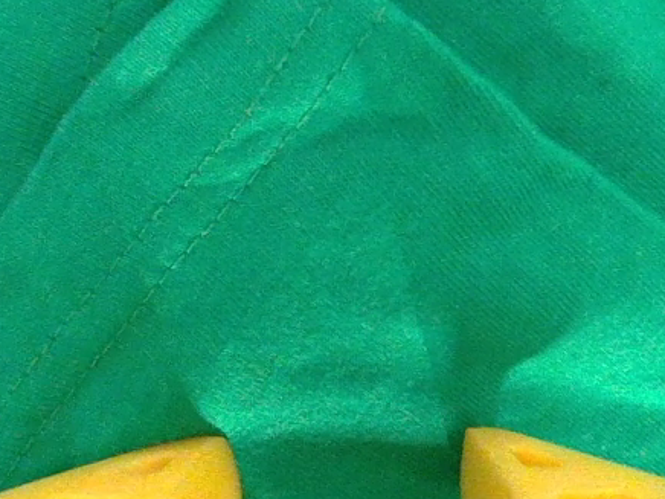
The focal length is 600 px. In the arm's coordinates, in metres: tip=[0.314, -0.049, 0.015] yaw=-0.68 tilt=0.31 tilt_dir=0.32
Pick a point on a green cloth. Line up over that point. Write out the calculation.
Green cloth: at (328, 167)
Where the gripper would land: (339, 460)
Error right in the image ≈ -0.002 m
Error up in the image ≈ 0.046 m
Image right, in the arm's axes = (cos(yaw), sin(yaw)) = (cos(-0.68), sin(-0.68)) = (0.778, -0.629)
Image up, in the arm's axes = (-sin(yaw), cos(yaw)) = (0.629, 0.778)
Move = error right · image right + error up · image up = -0.002 · (0.778, -0.629) + 0.046 · (0.629, 0.778) = (0.027, 0.037) m
Target = tip + move = (0.314, -0.049) + (0.027, 0.037) = (0.341, -0.012) m
Length of the move = √(0.027² + 0.037²) = 0.046 m
Lined up to begin with (within 0.02 m)? 0.046 ≥ 0.02, so no
